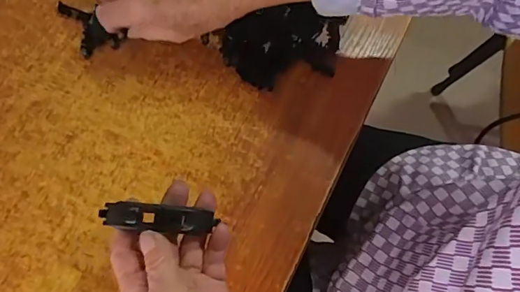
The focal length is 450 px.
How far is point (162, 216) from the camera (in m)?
0.309
